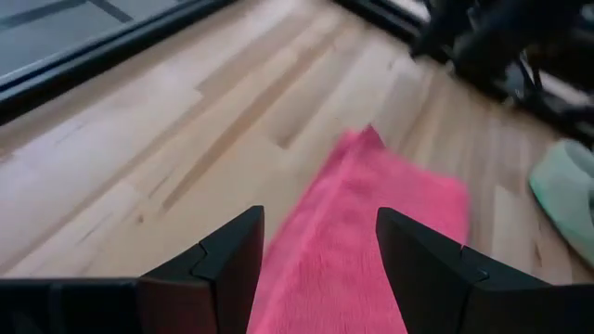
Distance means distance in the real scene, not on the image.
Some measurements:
Operator: Estimate the distance that separates the point at (x=256, y=211) and the point at (x=365, y=255).
Robot: 16.8cm
Operator: Estimate the distance that separates the point at (x=327, y=146) and the point at (x=102, y=109).
Robot: 19.8cm
Operator: Estimate the distance that separates the point at (x=85, y=27) and the point at (x=279, y=126).
Robot: 160.8cm
Operator: Is the camera closer to the point at (x=327, y=146) than to the point at (x=365, y=255)? (yes/no)
Robot: No
